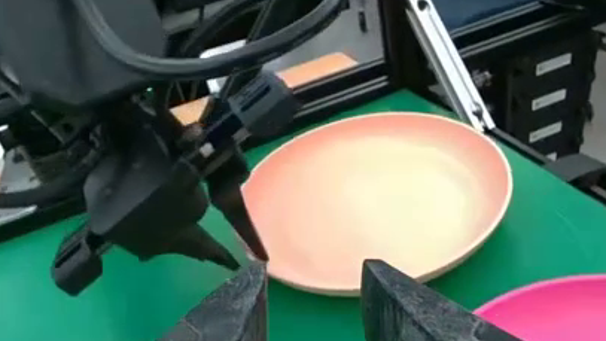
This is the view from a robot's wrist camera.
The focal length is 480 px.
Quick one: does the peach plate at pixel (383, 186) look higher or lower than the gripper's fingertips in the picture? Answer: higher
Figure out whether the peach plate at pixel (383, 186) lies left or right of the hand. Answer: right
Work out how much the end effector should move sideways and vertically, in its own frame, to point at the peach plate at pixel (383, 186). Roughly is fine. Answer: 8 cm to the right; 6 cm down
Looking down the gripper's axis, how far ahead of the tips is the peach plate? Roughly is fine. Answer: 27 cm
